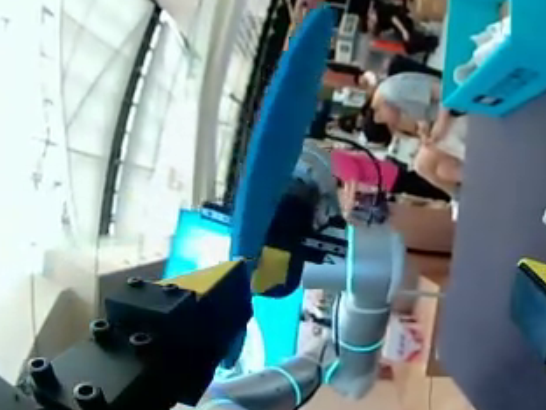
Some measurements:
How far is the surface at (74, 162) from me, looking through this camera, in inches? About 201.8 inches.
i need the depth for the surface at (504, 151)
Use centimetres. It's about 64.4 centimetres away.
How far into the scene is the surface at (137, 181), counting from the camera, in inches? Roughly 252.9 inches from the viewpoint.
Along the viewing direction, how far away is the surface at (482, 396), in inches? Depth: 23.2 inches.
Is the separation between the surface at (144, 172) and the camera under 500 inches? Yes
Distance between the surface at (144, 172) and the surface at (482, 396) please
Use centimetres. Somewhere around 653.6 centimetres.
